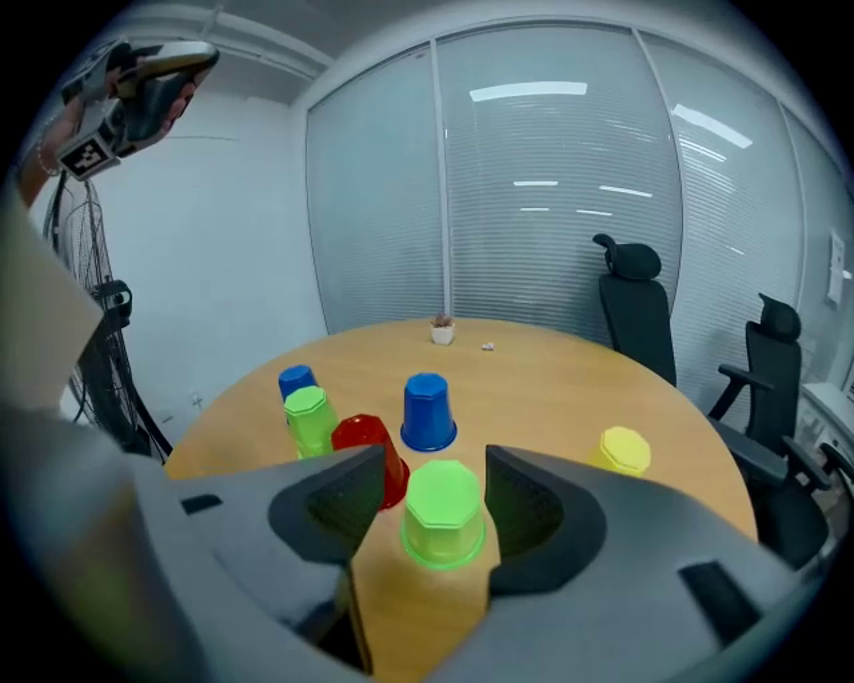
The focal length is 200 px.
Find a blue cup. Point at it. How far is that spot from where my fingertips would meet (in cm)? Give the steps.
Where the fingertips would meet: at (416, 440), depth ~ 10.7 cm
Blue cup: at (429, 411), depth ~ 20.9 cm
Forward = object depth - fingertip depth = 20.9 - 10.7 = 10.2 cm
Right of the fingertips ~ 0.7 cm
Down from the fingertips ~ 1.7 cm
Total distance = sqrt(forward**2 + right**2 + down**2) = sqrt(10.2**2 + 0.7**2 + 1.7**2) = 10.4 cm
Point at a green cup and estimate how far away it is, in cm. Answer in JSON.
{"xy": [442, 514], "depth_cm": 9.2}
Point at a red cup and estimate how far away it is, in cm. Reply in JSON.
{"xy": [362, 430], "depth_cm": 15.6}
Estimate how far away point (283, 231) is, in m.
1.19
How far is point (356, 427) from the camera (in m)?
0.16
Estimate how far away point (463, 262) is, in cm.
93.6
